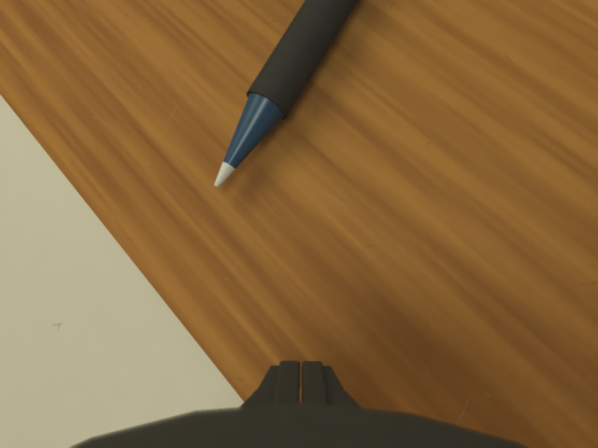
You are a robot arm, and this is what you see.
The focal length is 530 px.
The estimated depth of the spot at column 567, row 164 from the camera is 172 millimetres.
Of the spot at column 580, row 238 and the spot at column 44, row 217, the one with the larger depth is the spot at column 44, row 217.
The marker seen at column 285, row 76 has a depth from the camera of 188 millimetres.
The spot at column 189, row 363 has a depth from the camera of 183 millimetres.
